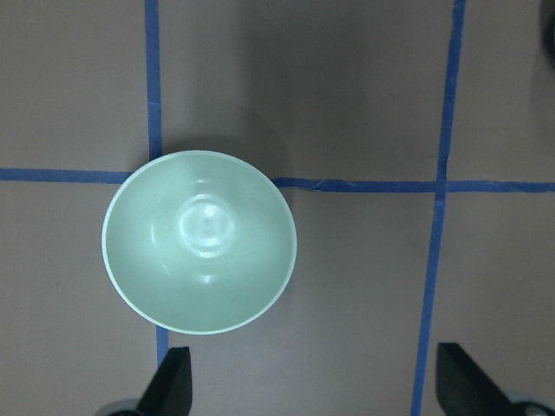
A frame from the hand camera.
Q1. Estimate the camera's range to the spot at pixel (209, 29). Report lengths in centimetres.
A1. 30.5 cm

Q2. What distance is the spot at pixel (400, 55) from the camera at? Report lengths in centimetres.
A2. 32.3 cm

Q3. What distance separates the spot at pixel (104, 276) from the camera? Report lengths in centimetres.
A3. 33.6 cm

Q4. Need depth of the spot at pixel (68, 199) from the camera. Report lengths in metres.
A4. 0.320 m

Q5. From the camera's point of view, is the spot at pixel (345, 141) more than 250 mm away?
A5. yes

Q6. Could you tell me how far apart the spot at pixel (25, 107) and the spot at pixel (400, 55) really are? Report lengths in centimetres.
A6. 29.3 cm

